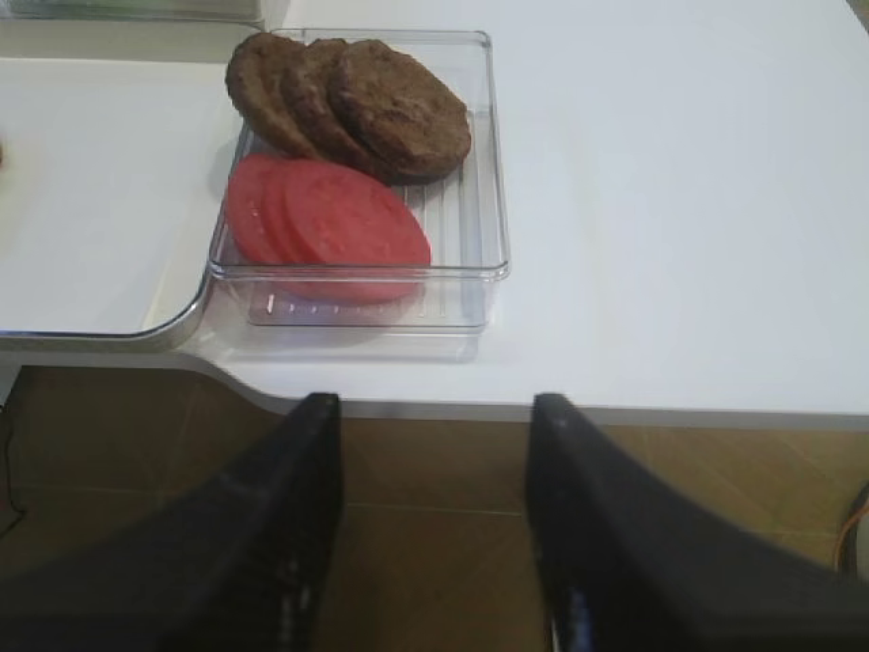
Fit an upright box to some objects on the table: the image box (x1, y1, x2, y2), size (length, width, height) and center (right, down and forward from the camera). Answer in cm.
clear plastic container: [209, 30, 509, 333]; [19.7, 13.6, 4.7]; [-2.9, -8.8, 36.4] cm

